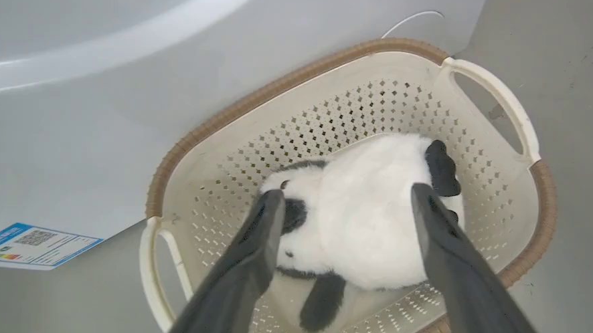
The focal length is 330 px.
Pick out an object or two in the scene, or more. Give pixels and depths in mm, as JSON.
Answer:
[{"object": "basket", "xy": [523, 193], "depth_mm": 234}, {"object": "plush laundry", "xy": [363, 220], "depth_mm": 281}]

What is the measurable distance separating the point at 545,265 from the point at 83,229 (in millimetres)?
534

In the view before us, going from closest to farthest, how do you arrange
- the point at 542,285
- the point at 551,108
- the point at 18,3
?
the point at 18,3
the point at 542,285
the point at 551,108

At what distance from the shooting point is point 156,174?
0.315 meters

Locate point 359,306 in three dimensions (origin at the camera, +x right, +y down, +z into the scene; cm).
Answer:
(6.5, 14.6, 32.9)

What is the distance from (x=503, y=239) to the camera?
0.802ft

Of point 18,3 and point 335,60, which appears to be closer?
point 18,3

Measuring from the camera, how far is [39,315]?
16.92 inches

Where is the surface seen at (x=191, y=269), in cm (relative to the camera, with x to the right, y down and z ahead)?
(-8.7, 8.7, 28.8)

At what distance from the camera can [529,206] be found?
0.227 metres

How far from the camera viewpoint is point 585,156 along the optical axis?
367 millimetres

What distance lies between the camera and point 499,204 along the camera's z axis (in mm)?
261

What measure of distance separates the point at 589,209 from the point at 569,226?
0.119 feet

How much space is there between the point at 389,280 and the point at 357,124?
19.4 cm

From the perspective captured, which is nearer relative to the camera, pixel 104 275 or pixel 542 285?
pixel 542 285

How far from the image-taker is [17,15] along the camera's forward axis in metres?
0.234

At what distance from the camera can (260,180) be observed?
1.310 feet

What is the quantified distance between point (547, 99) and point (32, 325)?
2.368 ft
